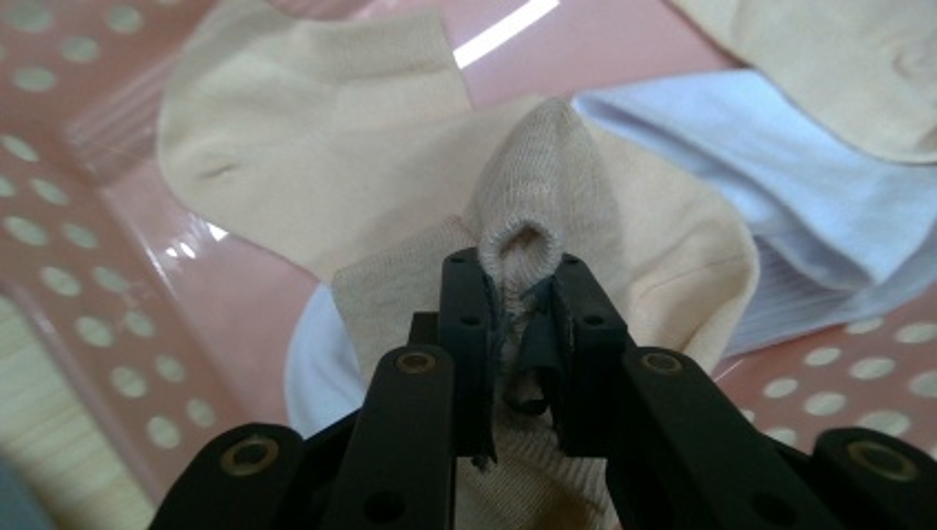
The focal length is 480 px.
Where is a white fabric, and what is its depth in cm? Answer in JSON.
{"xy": [838, 206], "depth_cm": 12.5}
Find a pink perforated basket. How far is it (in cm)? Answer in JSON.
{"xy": [160, 303], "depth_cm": 14.6}
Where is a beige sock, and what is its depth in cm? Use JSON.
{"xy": [845, 51], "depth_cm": 15.3}
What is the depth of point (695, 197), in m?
0.12
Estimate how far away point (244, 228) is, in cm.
15.2
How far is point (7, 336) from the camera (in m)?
0.15
